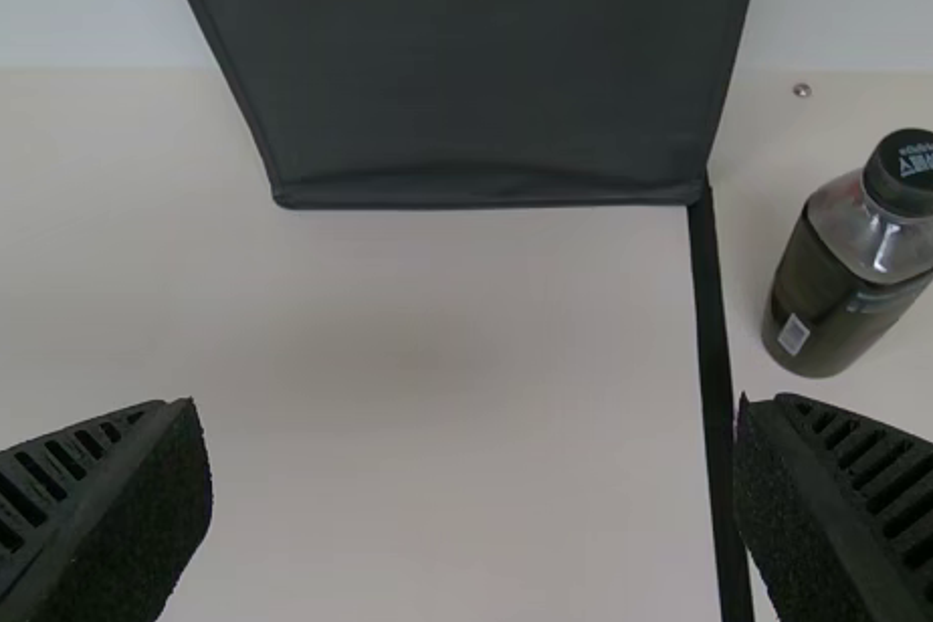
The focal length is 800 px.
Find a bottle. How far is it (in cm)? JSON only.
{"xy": [875, 237], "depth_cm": 38.0}
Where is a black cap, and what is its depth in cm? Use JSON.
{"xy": [915, 168], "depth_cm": 35.4}
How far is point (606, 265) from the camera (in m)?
0.529
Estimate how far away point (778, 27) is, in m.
0.575
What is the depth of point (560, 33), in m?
0.417
